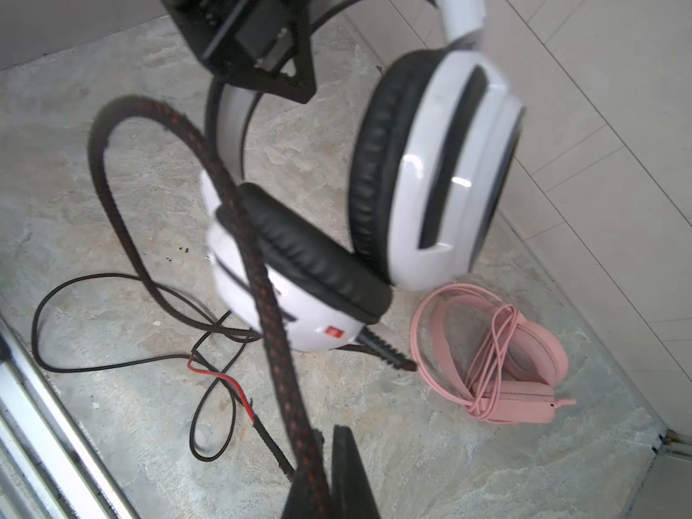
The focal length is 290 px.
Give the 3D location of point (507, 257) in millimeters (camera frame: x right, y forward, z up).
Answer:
(306, 578, 1)

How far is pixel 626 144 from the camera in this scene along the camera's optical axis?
1.436 ft

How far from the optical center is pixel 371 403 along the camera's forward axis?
0.427m

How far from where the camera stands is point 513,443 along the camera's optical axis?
0.474 meters

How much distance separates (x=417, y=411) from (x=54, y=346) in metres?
0.499

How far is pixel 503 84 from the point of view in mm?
112

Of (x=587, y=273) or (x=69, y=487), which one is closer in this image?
(x=69, y=487)

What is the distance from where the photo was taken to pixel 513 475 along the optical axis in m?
0.460

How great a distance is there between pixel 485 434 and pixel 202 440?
0.426m

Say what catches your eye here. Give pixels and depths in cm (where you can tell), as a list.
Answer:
- short red wire (221, 376)
- pink headset (513, 360): 47.4 cm

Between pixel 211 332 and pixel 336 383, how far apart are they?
19.1 cm

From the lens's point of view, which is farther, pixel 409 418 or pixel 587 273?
pixel 587 273

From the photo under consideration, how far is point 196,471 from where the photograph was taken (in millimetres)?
341

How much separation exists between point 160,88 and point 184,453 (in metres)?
0.512

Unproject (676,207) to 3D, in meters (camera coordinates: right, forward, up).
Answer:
(0.448, 0.433, 0.065)

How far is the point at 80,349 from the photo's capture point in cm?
34.1

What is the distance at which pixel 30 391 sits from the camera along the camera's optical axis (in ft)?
1.032

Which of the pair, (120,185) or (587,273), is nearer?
(120,185)
